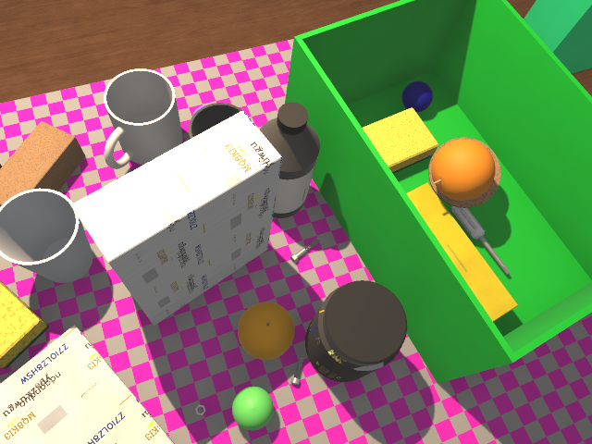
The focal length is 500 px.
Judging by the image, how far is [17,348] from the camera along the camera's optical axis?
51.5cm

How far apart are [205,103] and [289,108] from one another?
0.773ft

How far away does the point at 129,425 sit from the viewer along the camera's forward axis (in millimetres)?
508

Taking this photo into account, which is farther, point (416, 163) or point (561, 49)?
point (561, 49)

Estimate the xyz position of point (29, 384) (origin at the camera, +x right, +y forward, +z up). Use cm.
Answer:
(-27.5, 51.3, -16.7)

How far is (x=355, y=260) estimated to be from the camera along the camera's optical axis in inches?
24.30

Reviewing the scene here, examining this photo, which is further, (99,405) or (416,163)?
(416,163)

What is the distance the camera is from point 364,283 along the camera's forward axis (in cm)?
47.5

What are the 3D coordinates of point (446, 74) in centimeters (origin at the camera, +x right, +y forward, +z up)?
(21.8, 72.4, 21.4)

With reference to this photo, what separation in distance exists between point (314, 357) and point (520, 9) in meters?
1.651

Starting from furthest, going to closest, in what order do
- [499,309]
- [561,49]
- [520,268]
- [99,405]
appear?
[561,49] → [520,268] → [499,309] → [99,405]

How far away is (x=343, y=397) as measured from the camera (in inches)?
21.68

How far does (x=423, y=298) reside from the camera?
51.1cm

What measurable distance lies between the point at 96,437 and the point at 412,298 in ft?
1.159

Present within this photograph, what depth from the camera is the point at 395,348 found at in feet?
1.488

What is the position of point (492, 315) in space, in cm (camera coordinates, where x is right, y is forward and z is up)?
(22.4, 56.9, -10.7)

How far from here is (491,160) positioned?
56.1cm

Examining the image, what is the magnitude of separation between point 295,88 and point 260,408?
13.95 inches

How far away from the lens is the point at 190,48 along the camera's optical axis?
58.58 inches

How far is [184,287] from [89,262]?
5.14 inches

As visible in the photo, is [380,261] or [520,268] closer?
[380,261]

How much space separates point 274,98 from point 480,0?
11.41 inches

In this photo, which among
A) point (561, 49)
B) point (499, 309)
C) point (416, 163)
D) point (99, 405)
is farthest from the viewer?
point (561, 49)
